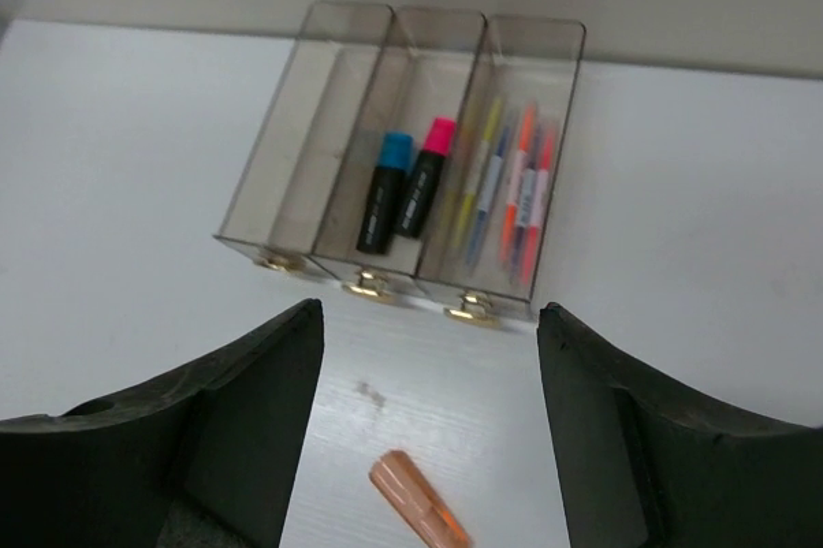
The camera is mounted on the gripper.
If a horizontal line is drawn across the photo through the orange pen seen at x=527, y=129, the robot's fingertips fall below it.
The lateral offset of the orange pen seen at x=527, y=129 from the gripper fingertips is 6.8 centimeters to the right.
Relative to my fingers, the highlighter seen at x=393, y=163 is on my left.
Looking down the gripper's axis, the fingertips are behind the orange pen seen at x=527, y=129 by 27.9 centimeters.
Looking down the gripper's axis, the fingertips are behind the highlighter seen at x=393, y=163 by 25.5 centimeters.
